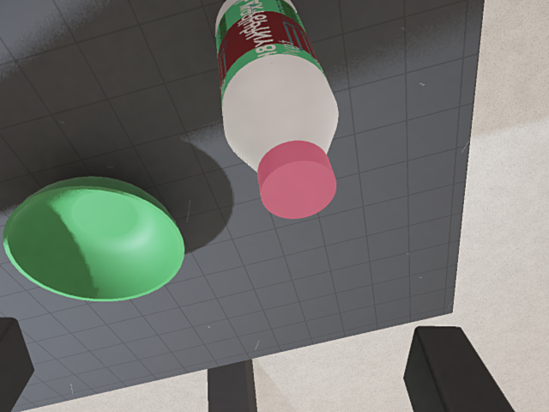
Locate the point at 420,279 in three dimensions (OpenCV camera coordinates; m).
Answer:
(0.162, 0.081, 0.505)

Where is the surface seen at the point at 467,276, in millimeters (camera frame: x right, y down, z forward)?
(874, 321, 2077)

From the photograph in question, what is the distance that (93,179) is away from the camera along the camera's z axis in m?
0.316

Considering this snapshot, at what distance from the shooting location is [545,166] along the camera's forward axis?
166.0 cm

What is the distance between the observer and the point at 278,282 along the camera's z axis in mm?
476

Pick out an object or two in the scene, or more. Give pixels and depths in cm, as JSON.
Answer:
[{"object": "bowl", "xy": [94, 239], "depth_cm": 39.3}, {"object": "bottle", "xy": [276, 105], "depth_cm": 18.8}]

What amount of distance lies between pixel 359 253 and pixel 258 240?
4.22 inches

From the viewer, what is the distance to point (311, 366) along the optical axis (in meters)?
2.474

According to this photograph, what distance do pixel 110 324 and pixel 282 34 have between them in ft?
1.267

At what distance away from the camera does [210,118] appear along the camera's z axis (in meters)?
0.331

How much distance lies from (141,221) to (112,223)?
0.077 ft

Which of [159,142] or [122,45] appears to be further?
[159,142]

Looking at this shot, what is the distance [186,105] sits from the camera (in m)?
0.321

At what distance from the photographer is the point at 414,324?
231.1 centimetres

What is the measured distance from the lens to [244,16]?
0.244 meters

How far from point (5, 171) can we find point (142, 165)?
0.331 ft

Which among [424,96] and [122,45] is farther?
[424,96]
